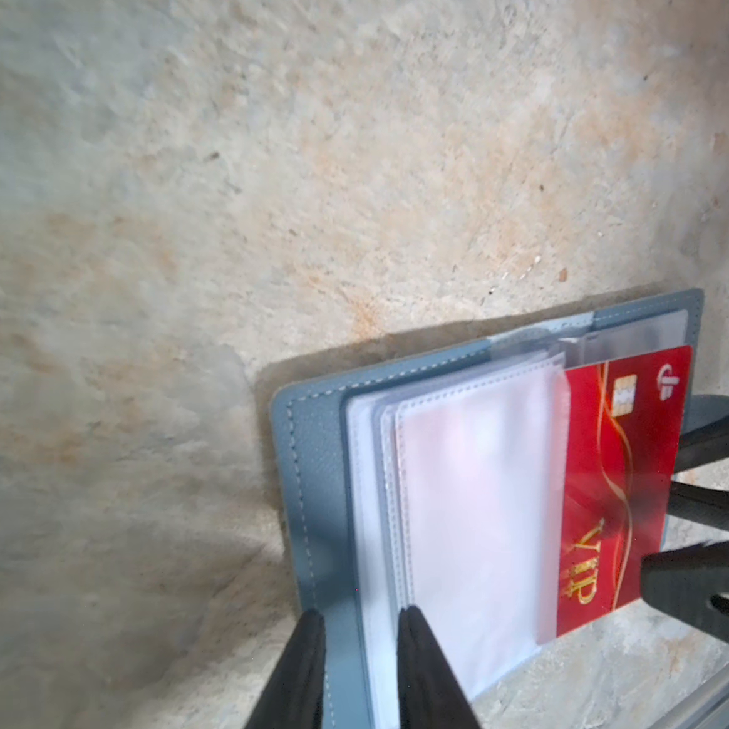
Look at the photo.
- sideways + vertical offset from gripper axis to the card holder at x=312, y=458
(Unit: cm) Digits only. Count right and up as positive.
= -0.9, 3.4
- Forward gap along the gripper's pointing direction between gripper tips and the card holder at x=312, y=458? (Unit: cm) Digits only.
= 1.5
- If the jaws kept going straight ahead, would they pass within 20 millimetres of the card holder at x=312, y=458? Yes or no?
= no
